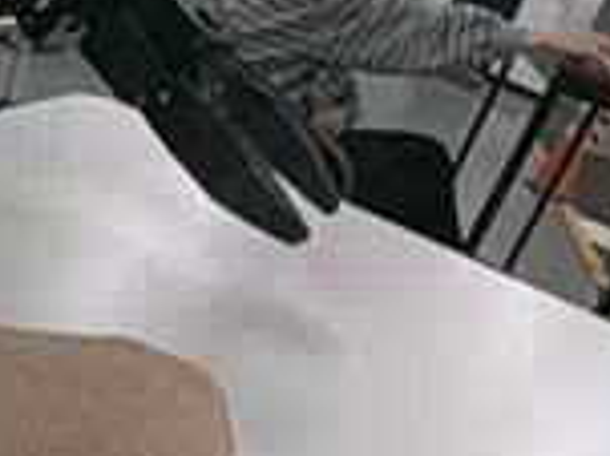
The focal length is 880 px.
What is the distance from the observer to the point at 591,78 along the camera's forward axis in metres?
1.759

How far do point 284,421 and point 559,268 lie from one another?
159.17 inches

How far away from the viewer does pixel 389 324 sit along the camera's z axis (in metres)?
0.593

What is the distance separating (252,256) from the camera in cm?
61.0

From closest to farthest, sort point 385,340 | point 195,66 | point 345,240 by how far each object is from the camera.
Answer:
1. point 195,66
2. point 385,340
3. point 345,240

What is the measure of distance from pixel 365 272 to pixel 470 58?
131.7 cm

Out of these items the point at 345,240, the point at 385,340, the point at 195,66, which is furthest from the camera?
the point at 345,240

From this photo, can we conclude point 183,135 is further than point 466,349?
No

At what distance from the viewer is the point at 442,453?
46.0cm

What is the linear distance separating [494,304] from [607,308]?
126.2 cm

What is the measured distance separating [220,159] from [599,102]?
4.814ft

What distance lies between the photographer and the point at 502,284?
0.769 metres

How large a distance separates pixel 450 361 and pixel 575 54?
1345mm

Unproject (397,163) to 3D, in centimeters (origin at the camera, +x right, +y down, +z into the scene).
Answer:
(20.9, -14.4, 207.8)

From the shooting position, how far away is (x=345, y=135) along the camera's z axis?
2.079 meters

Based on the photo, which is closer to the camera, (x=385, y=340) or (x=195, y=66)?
(x=195, y=66)

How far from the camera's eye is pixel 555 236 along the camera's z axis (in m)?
4.871

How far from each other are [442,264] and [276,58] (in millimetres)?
1288

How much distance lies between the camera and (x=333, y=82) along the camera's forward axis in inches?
79.88

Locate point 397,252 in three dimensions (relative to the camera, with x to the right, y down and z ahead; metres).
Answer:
(0.075, 0.022, 0.735)

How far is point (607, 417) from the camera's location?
23.15 inches

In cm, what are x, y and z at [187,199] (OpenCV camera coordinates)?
(-8.9, -2.0, 66.3)
